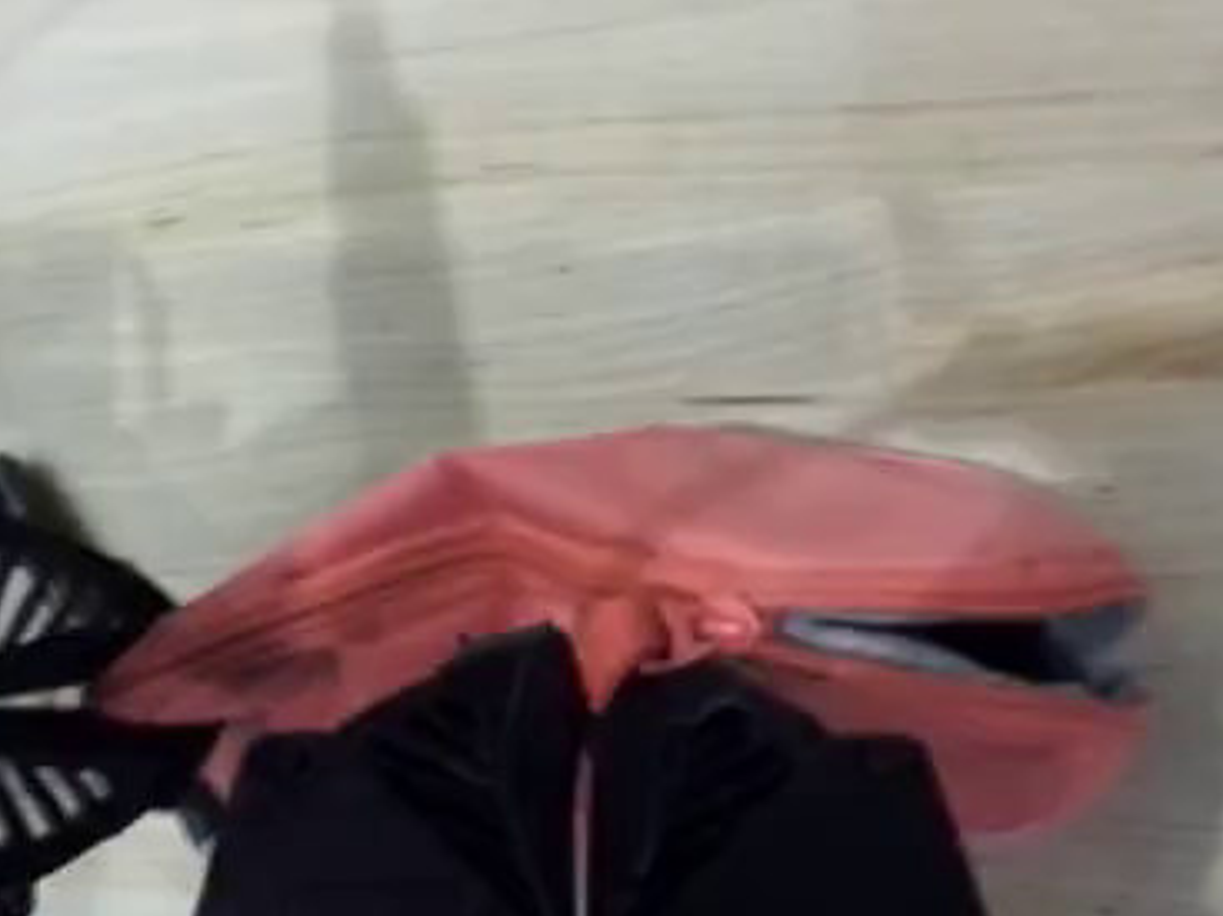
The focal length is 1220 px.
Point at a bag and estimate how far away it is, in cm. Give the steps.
Pixel: (994, 577)
Edge pixels: (218, 589), (1116, 649)
Size in the image = √((1116 − 218)² + (649 − 589)²) = 900 px
Actual size ≈ 18.1 cm
Depth = focal length × actual size ÷ size in the image = 1220 × 18.1 ÷ 900 = 24.5 cm
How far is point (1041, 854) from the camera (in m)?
0.271
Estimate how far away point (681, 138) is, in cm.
29.3
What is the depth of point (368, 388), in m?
0.323
